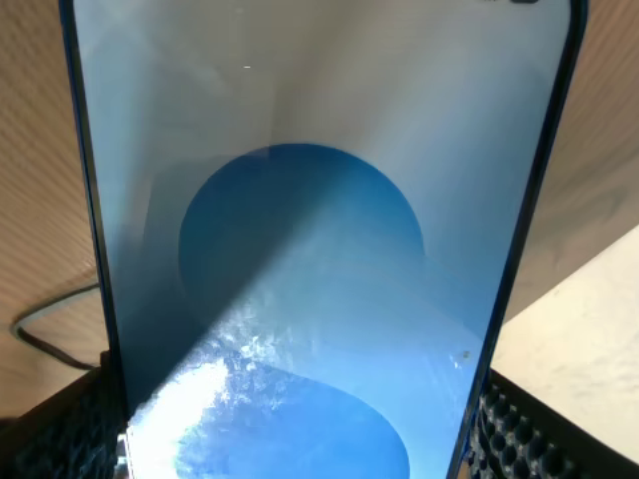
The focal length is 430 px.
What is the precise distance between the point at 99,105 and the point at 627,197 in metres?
0.44

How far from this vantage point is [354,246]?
7.5cm

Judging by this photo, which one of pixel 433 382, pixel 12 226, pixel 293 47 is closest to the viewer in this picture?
pixel 293 47

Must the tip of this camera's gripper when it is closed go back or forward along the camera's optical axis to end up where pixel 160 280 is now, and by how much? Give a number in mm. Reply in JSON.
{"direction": "back", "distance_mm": 18}

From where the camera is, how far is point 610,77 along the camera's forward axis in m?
0.21

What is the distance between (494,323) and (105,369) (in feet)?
0.25

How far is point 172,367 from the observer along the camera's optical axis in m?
0.08

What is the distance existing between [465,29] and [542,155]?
23mm

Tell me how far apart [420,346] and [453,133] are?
0.04 m

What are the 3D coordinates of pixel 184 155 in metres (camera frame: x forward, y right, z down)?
(0.069, -0.022, -0.014)

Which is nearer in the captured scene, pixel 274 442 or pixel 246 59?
pixel 246 59

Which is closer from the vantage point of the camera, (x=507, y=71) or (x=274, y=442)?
(x=507, y=71)

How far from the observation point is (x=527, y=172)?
0.07 meters

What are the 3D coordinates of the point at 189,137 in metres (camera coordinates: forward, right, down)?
(0.068, -0.021, -0.016)

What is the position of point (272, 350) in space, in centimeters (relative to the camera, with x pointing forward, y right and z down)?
(8.3, -0.9, 2.1)

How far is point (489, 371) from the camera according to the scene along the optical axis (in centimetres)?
8.6

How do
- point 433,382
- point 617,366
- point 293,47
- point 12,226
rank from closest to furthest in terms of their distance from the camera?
1. point 293,47
2. point 433,382
3. point 12,226
4. point 617,366

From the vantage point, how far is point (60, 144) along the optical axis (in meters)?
0.15

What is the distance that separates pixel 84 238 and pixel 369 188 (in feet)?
0.59

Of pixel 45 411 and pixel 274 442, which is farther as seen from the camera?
pixel 274 442

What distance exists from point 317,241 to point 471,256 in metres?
0.03

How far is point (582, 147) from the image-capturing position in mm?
269

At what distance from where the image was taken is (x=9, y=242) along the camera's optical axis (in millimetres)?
187

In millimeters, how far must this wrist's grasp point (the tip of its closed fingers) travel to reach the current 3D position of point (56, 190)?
134

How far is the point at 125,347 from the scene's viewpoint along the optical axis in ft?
0.27

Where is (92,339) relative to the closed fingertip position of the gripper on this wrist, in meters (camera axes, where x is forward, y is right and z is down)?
(0.227, -0.169, 0.044)

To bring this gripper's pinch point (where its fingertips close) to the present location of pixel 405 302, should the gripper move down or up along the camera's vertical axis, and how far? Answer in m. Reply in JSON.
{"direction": "up", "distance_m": 0.022}
